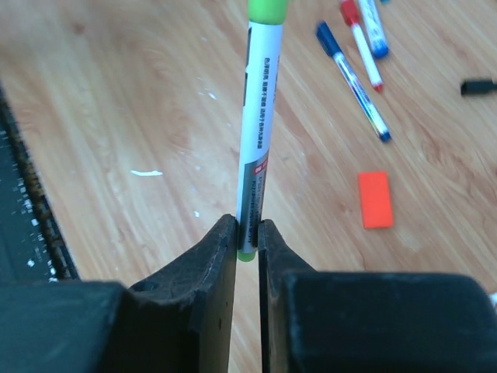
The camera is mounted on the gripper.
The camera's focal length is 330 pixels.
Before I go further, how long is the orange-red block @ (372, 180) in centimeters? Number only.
4.9

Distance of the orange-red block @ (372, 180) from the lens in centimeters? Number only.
30.0

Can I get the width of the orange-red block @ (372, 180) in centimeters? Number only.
2.6

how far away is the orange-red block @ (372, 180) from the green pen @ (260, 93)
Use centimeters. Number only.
22.2

